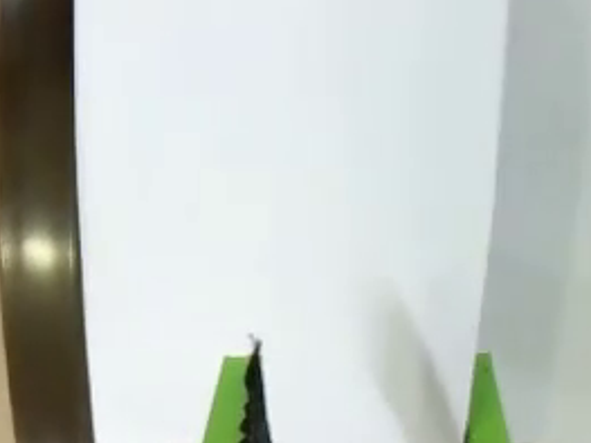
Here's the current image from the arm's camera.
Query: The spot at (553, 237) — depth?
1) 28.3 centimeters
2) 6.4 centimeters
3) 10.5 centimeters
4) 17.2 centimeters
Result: 4
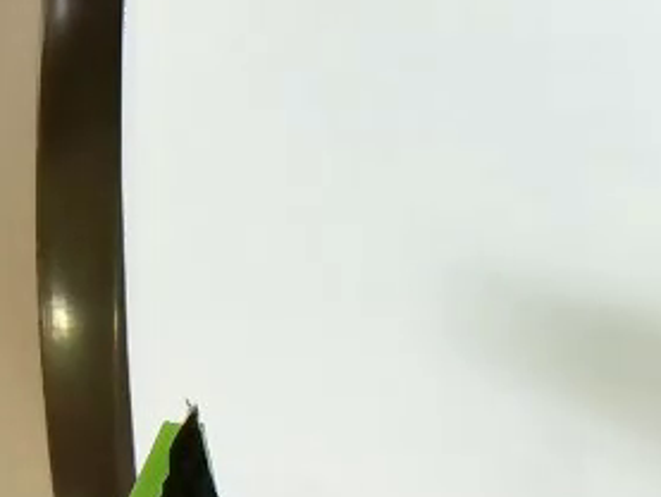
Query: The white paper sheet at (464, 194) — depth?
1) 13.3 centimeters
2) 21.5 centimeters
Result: 2
